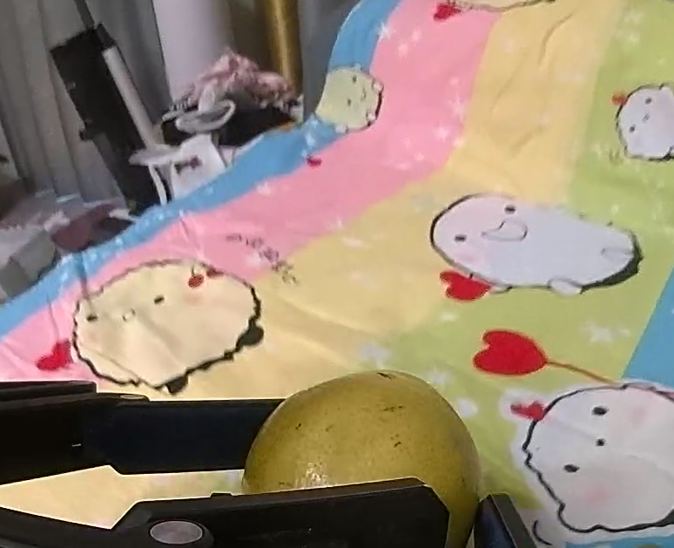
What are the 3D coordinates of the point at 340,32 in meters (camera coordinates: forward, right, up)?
(0.595, 0.002, 0.289)

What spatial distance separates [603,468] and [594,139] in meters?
0.341

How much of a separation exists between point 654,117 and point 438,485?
451mm

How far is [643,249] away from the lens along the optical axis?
1.228ft

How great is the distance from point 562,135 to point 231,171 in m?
0.331

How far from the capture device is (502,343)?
0.299 m

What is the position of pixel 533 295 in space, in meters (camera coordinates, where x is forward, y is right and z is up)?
(0.336, 0.128, -0.012)

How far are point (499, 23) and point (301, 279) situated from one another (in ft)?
1.131

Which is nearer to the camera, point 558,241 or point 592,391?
point 592,391

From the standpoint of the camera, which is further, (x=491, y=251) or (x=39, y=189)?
(x=39, y=189)

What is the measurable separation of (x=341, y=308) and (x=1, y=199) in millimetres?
2250

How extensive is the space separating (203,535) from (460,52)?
0.549 m

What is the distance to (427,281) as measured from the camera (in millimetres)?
363

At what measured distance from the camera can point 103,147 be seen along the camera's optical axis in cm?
129.2

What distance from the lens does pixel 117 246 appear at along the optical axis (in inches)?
17.65

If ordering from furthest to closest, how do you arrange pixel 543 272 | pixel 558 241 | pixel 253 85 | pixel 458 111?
pixel 253 85, pixel 458 111, pixel 558 241, pixel 543 272

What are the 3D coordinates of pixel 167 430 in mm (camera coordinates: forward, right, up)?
(127, -43, -38)

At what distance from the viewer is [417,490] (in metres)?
0.082

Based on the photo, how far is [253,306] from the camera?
0.359m

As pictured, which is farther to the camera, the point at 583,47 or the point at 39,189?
the point at 39,189

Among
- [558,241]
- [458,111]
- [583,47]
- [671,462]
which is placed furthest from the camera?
[458,111]

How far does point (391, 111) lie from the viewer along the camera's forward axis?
57.7 cm

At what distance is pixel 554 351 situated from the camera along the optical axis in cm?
28.8
